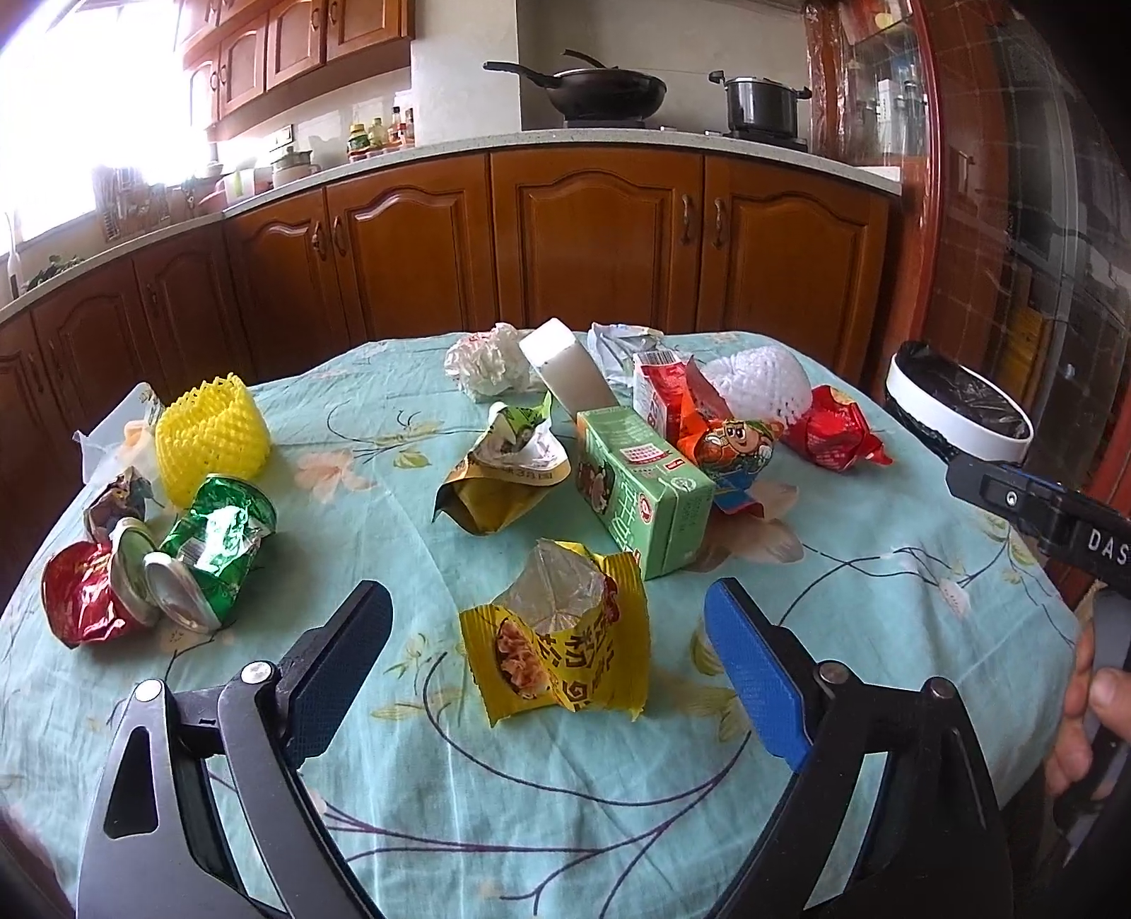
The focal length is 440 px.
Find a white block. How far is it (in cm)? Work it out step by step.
Location: (570, 375)
Edge pixels: (549, 388), (591, 356)
Size in pixels = √((591 − 549)² + (388 − 356)²) = 53 px
Actual size ≈ 3.0 cm
Distance from the camera = focal length × actual size ÷ size in pixels = 440 × 3.0 ÷ 53 = 24.9 cm
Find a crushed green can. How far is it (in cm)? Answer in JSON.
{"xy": [213, 545], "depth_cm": 18.2}
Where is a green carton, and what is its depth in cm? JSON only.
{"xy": [640, 495], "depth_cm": 18.1}
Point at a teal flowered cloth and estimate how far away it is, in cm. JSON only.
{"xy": [354, 439], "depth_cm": 30.8}
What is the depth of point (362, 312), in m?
1.040
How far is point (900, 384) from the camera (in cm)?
32.4
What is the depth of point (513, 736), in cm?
13.4
